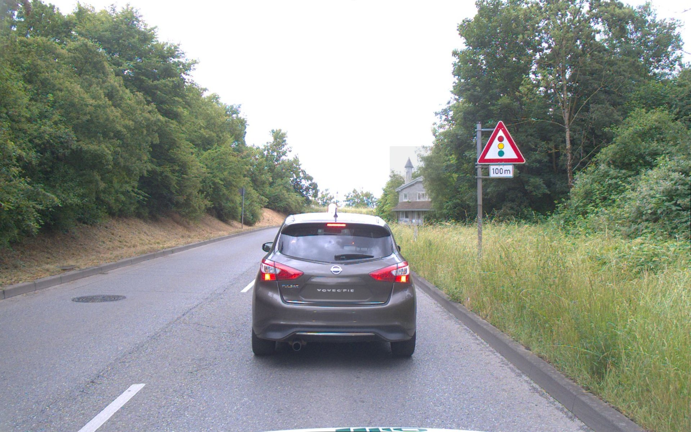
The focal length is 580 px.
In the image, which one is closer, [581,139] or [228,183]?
[581,139]

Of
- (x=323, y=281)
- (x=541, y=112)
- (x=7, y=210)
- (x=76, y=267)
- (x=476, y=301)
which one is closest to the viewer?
(x=323, y=281)

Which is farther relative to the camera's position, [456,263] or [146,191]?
[146,191]

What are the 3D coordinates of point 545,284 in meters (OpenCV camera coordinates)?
(2.24, 0.79, 6.70)

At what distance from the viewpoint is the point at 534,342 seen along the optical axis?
20.5 ft

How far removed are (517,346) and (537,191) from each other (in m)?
23.7

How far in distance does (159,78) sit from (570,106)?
72.3ft

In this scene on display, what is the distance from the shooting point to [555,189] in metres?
30.7

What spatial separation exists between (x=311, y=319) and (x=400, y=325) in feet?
2.99

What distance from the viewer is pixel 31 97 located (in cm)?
1282

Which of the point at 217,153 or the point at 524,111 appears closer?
the point at 524,111

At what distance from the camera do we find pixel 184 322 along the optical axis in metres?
8.10

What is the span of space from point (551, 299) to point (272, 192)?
65531 millimetres

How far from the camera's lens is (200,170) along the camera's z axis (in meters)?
30.0

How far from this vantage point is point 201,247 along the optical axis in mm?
23030

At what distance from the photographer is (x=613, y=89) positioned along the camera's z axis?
32.2 m

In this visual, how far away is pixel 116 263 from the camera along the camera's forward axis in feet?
47.2

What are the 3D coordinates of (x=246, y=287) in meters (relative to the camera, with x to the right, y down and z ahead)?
(-2.15, 1.47, 11.96)

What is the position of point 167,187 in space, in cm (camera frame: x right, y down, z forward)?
(-883, -114, 2792)

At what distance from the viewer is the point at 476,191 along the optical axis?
105 feet

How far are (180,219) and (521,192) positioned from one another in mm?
19920

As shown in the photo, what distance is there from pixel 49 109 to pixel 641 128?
19.4m

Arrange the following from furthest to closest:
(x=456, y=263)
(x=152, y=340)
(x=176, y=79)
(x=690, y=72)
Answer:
(x=690, y=72) > (x=176, y=79) > (x=456, y=263) > (x=152, y=340)
